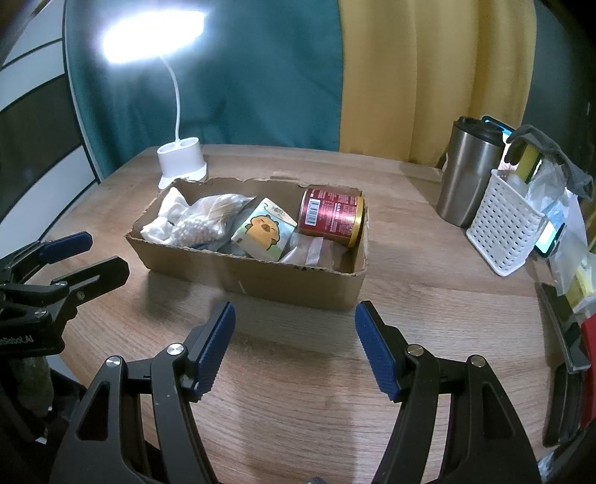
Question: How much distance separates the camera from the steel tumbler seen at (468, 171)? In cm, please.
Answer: 24.2 centimeters

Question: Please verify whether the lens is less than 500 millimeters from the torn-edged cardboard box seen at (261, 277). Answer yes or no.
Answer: yes

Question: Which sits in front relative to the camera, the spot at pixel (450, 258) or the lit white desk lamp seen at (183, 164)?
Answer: the spot at pixel (450, 258)

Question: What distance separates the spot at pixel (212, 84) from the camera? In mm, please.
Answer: 417 millimeters

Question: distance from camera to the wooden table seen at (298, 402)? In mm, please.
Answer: 161 millimeters

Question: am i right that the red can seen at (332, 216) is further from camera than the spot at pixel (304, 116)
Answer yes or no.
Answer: no

